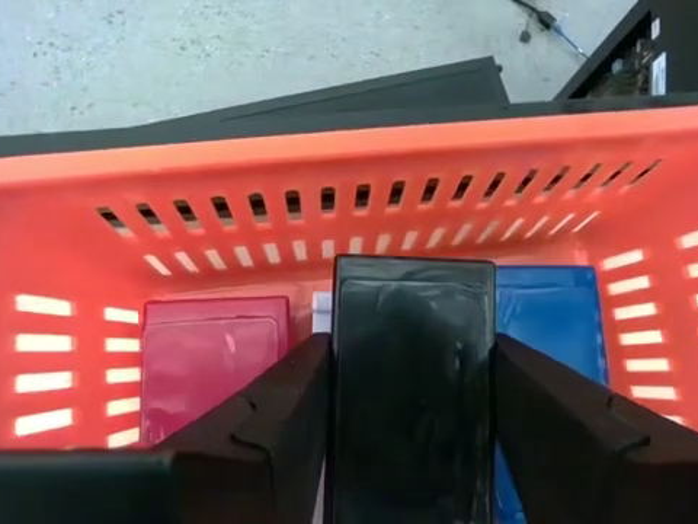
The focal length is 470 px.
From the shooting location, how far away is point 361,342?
0.094 m

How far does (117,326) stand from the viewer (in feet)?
0.361

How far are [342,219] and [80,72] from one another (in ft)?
4.022

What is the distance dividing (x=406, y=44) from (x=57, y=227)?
1.160 meters

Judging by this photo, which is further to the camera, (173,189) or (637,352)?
(637,352)

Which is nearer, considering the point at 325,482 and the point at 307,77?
the point at 325,482

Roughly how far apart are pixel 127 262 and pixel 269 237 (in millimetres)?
33

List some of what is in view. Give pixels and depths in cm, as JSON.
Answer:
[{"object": "red block", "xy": [208, 363], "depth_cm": 11.1}, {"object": "blue block", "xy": [550, 328], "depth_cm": 11.6}, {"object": "black block", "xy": [413, 370], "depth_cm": 9.3}]

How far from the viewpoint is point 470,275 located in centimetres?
9.7

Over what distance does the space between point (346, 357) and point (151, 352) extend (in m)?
0.049

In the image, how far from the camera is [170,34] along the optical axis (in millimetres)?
1106

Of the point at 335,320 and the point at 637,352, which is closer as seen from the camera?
the point at 335,320

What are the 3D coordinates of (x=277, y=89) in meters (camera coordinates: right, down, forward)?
(-0.164, -0.395, 1.088)

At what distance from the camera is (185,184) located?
80 millimetres

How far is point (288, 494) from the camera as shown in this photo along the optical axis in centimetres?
7.0

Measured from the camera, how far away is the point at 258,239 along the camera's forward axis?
0.107 metres

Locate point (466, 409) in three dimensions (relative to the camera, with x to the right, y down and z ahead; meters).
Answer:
(0.023, 0.029, 0.092)

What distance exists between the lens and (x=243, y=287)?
13.1 cm
